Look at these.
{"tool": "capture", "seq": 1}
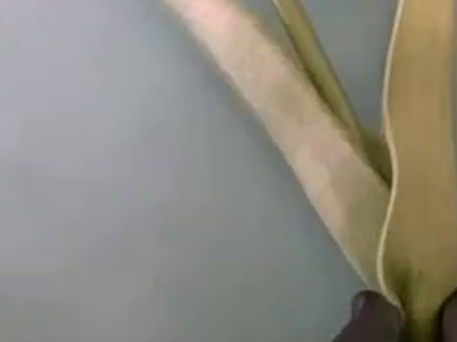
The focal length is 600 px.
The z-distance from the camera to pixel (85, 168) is 13 centimeters.
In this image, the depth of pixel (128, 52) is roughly 13 centimeters.
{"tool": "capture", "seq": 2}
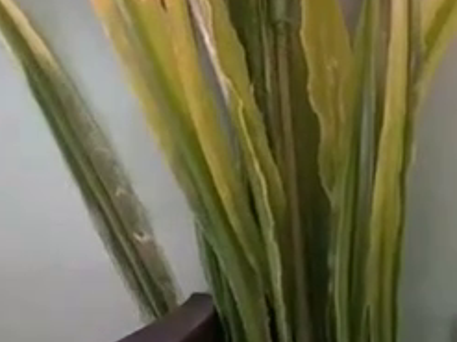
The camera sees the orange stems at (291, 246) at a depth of 9 centimeters.
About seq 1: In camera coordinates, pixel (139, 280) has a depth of 12 centimeters.
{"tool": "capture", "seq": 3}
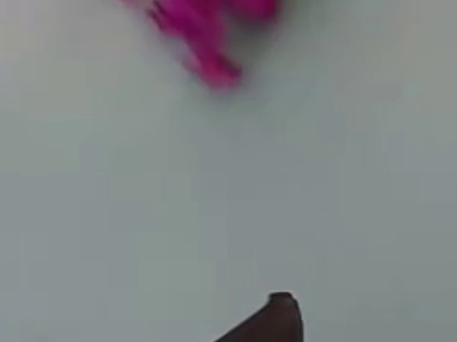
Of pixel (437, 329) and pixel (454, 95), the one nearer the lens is pixel (437, 329).
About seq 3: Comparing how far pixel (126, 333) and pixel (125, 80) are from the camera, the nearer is pixel (126, 333).
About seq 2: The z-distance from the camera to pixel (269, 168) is 9 centimeters.
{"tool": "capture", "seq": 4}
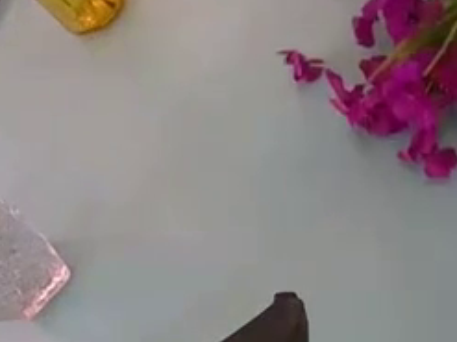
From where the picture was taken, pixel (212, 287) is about 36 centimeters away.
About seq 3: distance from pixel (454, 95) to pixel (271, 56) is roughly 10 centimeters
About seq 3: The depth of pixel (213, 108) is 32 centimeters.
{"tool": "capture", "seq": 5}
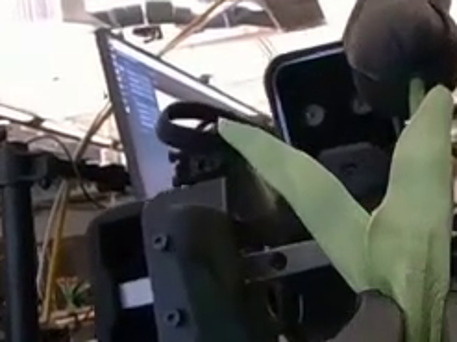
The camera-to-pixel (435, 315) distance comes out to 9 centimeters.
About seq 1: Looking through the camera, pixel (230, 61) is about 11 centimeters away.
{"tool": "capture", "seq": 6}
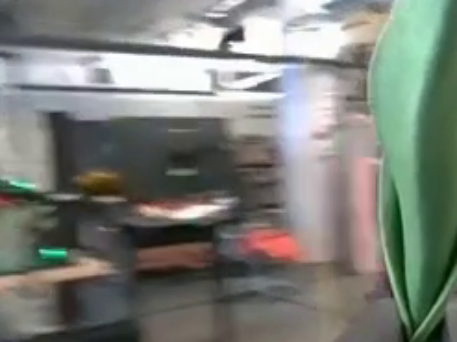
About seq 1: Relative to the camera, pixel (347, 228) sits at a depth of 11 centimeters.
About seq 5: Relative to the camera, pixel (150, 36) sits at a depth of 377 centimeters.
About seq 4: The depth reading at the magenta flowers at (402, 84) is 32 centimeters.
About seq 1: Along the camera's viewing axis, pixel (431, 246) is 10 centimeters out.
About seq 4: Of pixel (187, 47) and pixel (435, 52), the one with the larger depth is pixel (187, 47).
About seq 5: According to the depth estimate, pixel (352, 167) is 22 centimeters from the camera.
